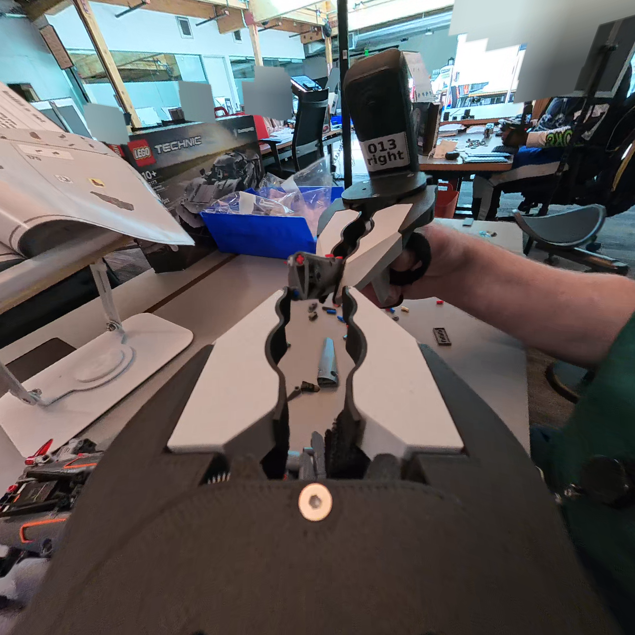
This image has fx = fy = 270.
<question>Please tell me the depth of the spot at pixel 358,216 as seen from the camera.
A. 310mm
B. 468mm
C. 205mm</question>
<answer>C</answer>
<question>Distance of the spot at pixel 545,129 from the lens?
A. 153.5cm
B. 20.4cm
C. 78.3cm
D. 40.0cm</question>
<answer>A</answer>
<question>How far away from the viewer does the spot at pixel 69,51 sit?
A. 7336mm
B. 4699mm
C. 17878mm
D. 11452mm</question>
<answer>B</answer>
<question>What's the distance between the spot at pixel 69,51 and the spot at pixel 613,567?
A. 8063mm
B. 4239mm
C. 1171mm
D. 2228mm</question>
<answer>A</answer>
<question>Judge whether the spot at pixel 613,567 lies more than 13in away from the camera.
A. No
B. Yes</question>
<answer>A</answer>
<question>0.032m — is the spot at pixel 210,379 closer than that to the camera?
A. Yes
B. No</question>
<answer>B</answer>
